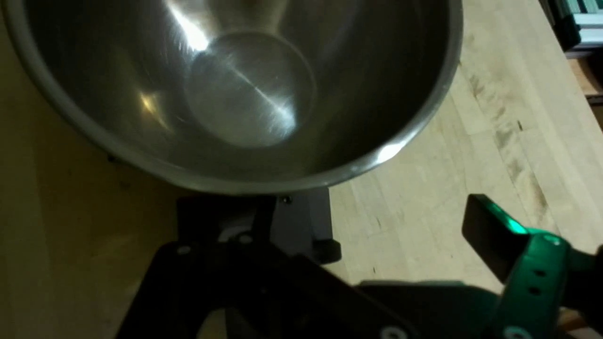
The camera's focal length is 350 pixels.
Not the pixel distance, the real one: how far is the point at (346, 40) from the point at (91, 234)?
About 0.214 m.
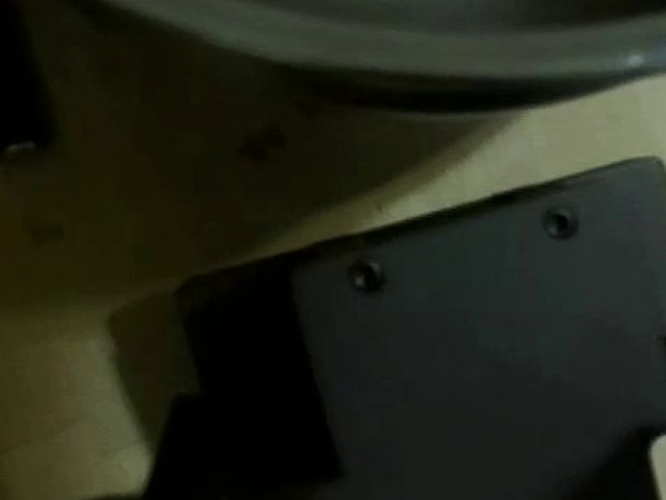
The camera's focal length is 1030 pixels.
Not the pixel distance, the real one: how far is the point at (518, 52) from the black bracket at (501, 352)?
About 0.071 m.
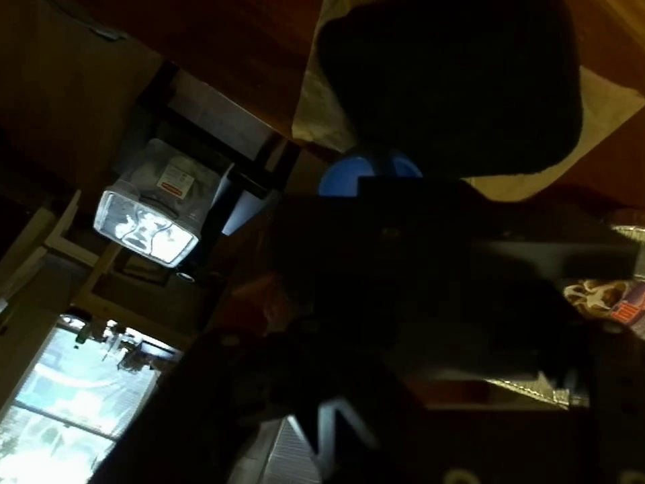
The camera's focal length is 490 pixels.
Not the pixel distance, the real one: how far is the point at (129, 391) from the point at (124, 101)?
About 2.323 m.
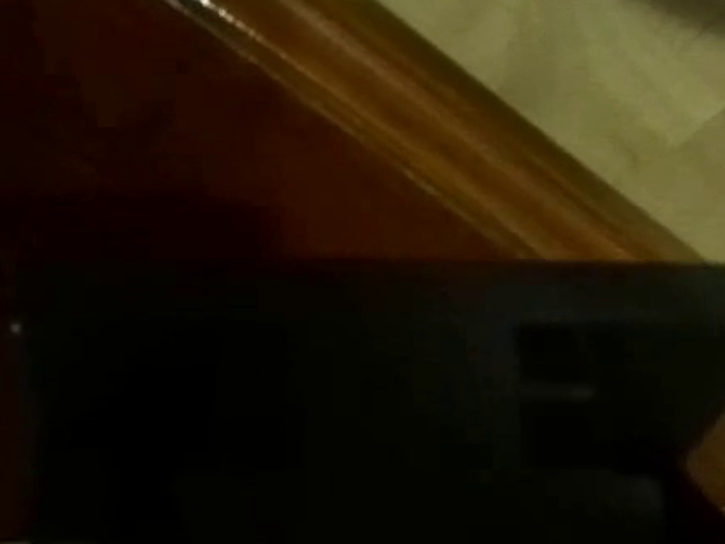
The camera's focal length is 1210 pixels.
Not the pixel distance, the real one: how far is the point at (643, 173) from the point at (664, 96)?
About 0.030 m.
